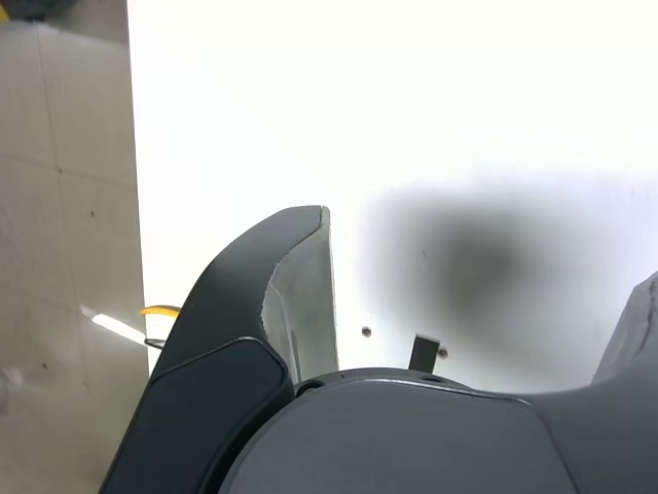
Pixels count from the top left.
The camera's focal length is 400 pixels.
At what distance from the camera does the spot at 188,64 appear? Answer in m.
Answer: Its depth is about 0.315 meters.
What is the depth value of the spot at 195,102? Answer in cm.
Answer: The spot at 195,102 sits about 32.5 centimeters away.
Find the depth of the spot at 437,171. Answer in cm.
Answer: 28.1 centimeters.
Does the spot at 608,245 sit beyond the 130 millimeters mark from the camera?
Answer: Yes.
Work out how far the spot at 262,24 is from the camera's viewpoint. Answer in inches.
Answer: The camera is 11.3 inches from the spot at 262,24.
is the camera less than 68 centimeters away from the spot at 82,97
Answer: No.
